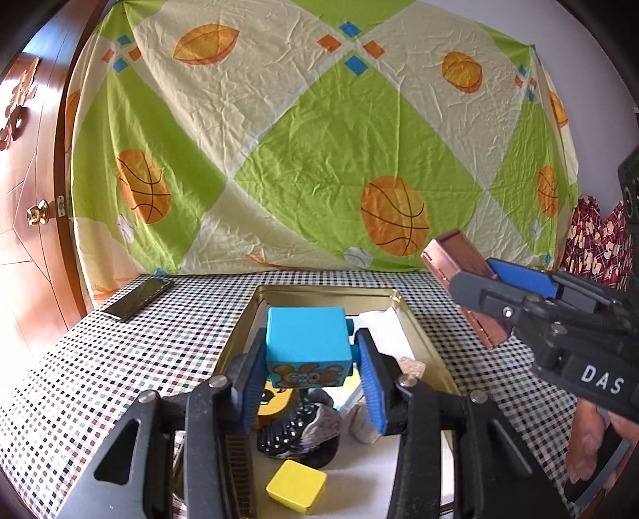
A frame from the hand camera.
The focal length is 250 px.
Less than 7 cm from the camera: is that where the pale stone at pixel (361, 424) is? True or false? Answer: false
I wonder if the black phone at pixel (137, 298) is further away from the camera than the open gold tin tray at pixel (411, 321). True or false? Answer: true
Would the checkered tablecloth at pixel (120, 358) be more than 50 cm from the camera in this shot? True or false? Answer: false
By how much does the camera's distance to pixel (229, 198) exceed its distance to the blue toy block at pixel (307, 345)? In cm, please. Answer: by 32.8 cm
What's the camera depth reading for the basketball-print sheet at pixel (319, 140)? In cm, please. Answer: Close to 38.5 cm.
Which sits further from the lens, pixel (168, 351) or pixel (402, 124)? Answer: Pixel (402, 124) is the more distant one.
